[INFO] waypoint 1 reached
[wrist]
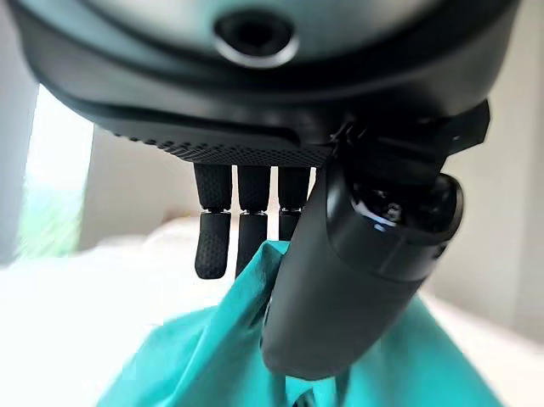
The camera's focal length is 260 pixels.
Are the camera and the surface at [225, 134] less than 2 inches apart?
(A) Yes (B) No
B
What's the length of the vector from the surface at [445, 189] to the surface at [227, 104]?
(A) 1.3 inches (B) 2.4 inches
B
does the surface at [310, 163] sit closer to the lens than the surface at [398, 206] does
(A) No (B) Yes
A
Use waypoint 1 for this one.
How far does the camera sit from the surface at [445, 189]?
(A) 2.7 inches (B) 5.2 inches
A
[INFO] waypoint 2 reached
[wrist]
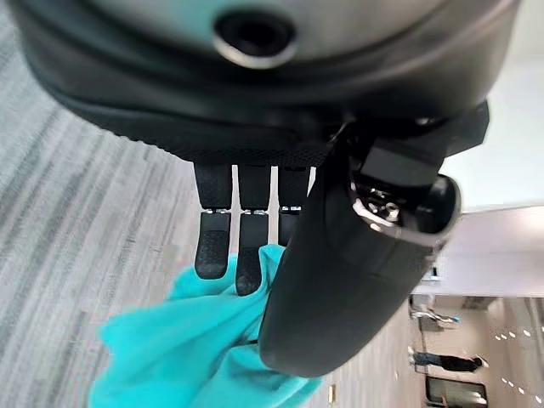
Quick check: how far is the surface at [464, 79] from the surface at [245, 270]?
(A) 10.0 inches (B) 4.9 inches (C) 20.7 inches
B
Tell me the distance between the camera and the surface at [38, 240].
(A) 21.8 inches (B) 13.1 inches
A
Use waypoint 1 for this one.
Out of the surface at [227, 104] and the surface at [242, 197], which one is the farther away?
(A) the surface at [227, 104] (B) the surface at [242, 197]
B
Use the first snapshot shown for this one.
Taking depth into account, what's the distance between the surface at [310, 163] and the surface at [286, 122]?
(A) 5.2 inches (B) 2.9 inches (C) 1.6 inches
C
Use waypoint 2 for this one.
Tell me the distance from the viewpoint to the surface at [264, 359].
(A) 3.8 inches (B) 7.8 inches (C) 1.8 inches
A
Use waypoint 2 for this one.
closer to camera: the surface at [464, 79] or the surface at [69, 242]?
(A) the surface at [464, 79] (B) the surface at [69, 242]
A
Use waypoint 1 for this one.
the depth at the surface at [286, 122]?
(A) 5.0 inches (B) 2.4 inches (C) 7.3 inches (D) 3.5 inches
B
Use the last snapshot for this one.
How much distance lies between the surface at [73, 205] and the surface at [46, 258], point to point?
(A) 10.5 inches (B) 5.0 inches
B
